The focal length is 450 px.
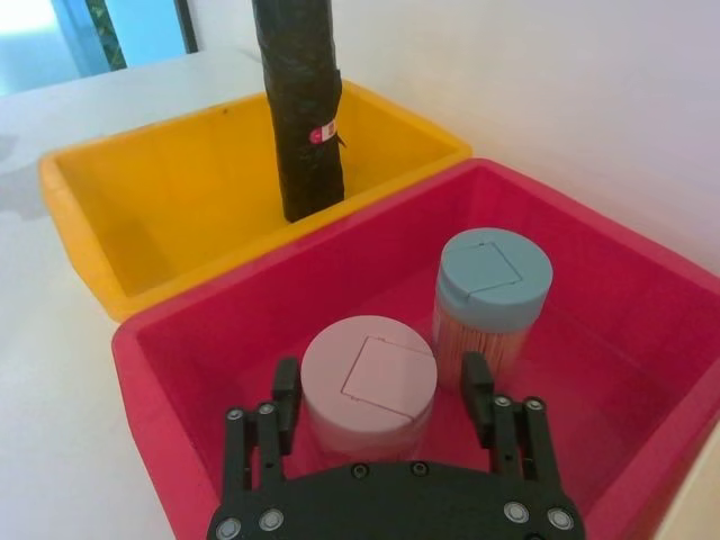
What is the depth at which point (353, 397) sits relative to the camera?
15.5 centimetres

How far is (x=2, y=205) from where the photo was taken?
0.373m

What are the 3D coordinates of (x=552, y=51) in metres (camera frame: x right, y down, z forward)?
(0.129, -0.146, 0.294)

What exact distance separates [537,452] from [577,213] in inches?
6.55

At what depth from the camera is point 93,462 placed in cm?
22.0

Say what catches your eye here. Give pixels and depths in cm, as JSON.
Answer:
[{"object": "pink-lidded jar", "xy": [368, 377], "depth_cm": 16.0}, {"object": "red bin", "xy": [630, 293], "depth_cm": 24.1}]

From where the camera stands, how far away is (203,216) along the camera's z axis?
1.184 feet

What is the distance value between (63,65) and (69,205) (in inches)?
101.10

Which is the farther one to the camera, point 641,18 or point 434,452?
point 641,18

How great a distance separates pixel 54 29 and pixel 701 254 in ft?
9.047

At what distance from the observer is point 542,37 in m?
0.295

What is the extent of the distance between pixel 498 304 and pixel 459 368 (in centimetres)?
5.4

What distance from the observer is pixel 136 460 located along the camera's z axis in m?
0.221

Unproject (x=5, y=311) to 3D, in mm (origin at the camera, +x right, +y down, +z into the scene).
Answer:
(-235, 28, 290)

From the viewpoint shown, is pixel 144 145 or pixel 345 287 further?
pixel 144 145

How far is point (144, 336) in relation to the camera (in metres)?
0.193

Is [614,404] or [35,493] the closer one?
[35,493]

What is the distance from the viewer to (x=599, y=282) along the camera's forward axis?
25.4cm
